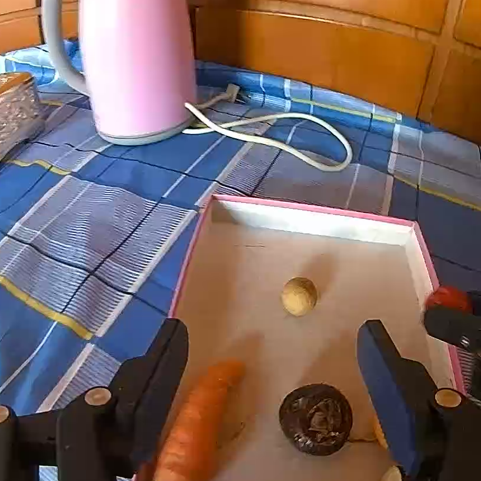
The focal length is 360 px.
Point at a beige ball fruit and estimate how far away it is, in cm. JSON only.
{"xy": [298, 297], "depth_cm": 24.7}
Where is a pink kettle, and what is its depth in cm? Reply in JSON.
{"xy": [138, 79], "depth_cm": 37.0}
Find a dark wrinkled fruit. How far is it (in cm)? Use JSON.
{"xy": [314, 413], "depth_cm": 18.2}
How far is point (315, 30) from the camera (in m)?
0.47
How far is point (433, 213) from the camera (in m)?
0.37
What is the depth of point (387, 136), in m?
0.50
